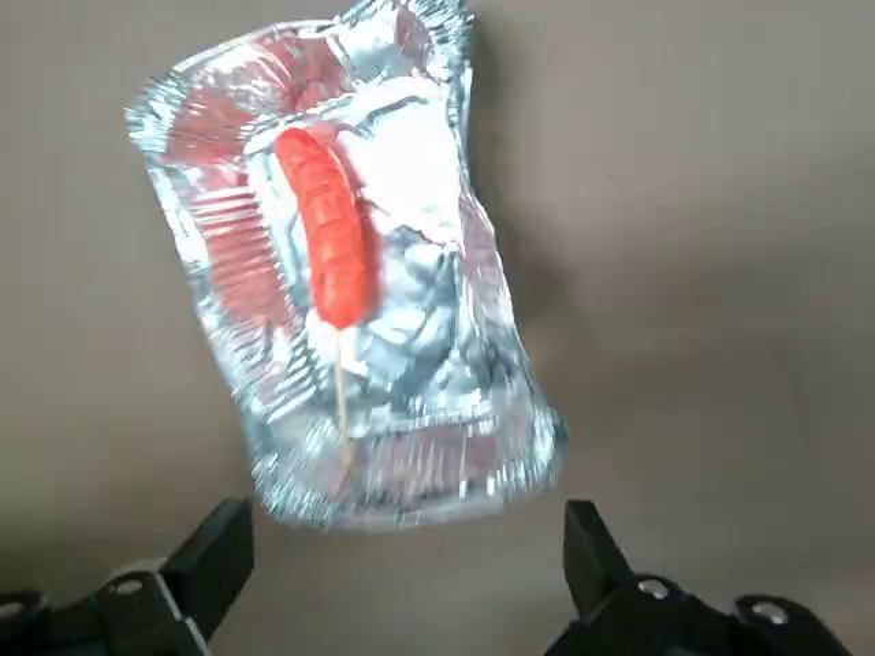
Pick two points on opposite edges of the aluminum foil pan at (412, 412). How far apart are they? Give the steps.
Physical size ≈ 14.3 cm
Opposite edges: (195, 309), (495, 240)
Size in pixels = sqrt((495 - 195)^2 + (309 - 240)^2) = 308 px
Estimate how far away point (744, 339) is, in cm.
26.1
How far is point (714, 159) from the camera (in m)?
0.24
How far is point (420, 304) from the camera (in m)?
0.27
